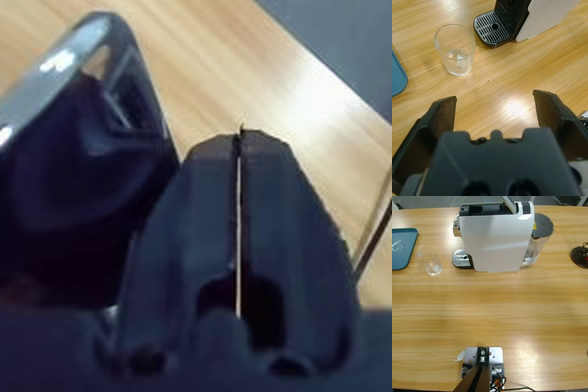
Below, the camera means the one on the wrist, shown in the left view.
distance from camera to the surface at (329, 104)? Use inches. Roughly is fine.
21

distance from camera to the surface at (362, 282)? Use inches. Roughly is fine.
19

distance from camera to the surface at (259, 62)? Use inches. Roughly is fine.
20

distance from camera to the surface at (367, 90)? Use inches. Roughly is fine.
63

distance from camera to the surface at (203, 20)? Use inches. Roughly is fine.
19

